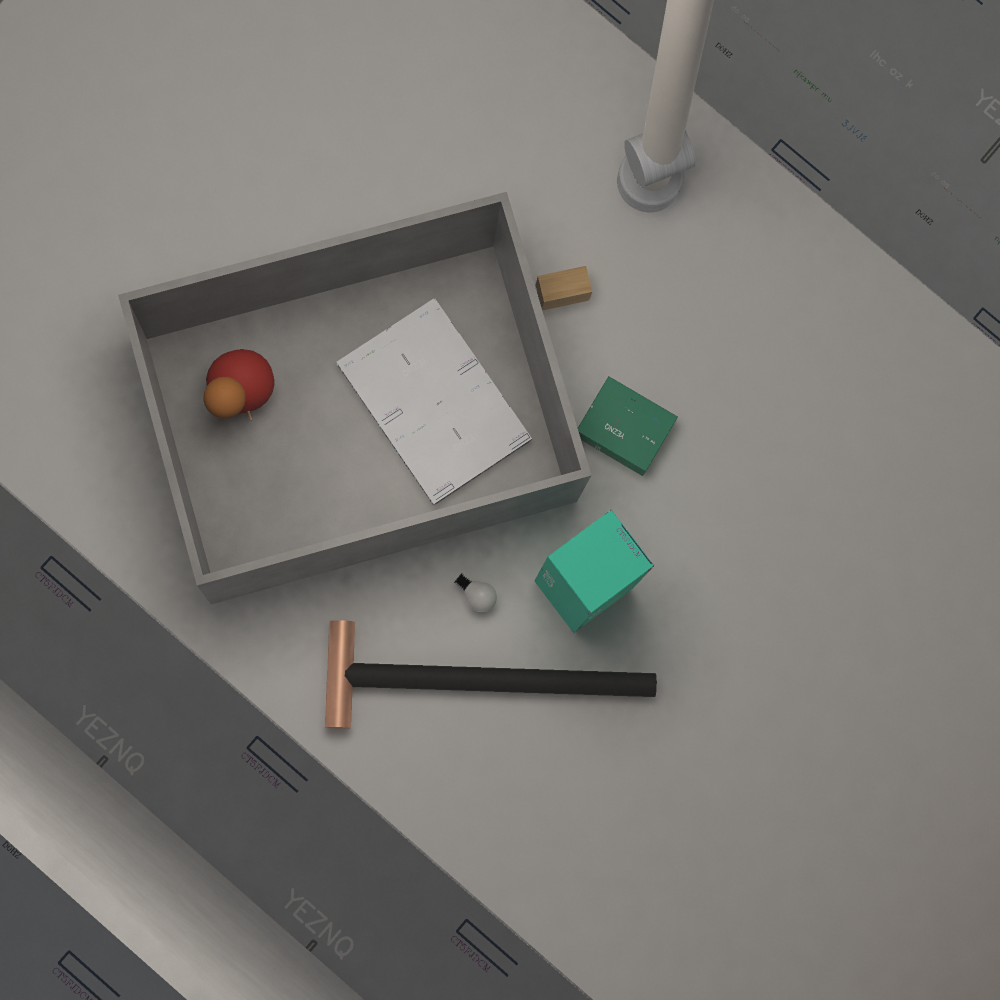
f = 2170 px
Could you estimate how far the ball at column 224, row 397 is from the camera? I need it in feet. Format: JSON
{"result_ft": 7.2}
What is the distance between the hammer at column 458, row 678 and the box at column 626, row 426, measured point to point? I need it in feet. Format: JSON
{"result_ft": 1.0}
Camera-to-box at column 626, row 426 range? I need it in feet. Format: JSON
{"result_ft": 7.5}
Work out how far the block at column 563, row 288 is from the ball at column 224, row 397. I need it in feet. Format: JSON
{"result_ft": 1.3}
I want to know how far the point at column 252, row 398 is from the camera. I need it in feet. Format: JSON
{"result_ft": 7.4}
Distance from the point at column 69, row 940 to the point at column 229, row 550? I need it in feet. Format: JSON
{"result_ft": 3.3}
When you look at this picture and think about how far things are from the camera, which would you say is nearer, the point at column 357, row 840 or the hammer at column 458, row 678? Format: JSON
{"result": "hammer at column 458, row 678"}
